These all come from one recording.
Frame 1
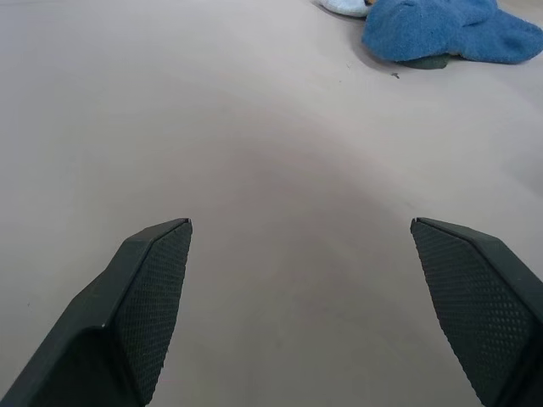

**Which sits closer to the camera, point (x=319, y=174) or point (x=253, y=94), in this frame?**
point (x=319, y=174)

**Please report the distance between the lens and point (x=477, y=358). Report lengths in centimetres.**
7.0 centimetres

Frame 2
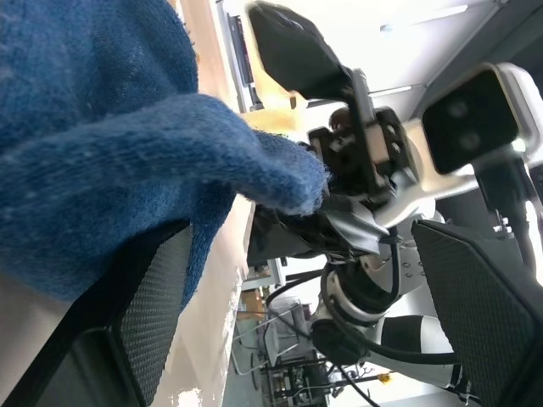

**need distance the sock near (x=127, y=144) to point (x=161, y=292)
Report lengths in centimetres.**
3.4 centimetres

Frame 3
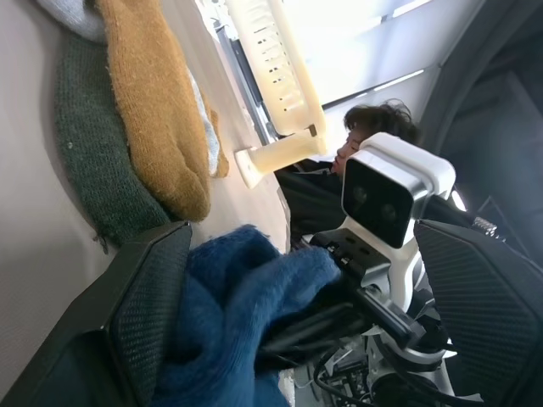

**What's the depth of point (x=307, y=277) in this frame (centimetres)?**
12.4 centimetres

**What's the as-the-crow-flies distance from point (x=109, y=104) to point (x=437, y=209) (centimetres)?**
14.0 centimetres

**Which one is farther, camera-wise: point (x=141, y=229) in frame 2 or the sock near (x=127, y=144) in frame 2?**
point (x=141, y=229) in frame 2

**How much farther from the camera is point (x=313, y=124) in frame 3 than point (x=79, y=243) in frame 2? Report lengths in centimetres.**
27.8 centimetres

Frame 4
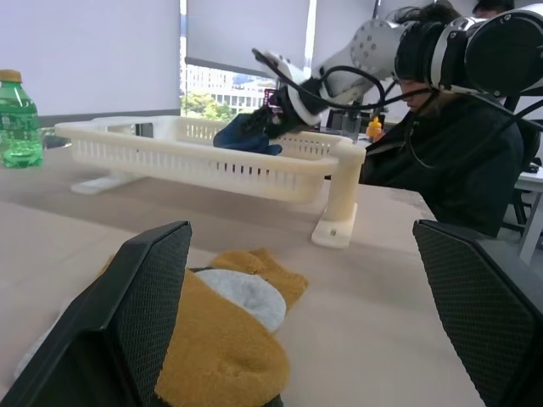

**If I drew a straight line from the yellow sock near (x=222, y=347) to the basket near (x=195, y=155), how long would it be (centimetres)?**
20.7 centimetres

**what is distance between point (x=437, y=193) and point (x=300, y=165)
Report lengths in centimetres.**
65.5 centimetres

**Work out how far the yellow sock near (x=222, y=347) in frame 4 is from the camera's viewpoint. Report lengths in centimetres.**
18.7 centimetres

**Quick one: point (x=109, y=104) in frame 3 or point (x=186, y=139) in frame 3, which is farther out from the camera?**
point (x=186, y=139) in frame 3

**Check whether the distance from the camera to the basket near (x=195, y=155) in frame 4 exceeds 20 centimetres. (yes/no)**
yes

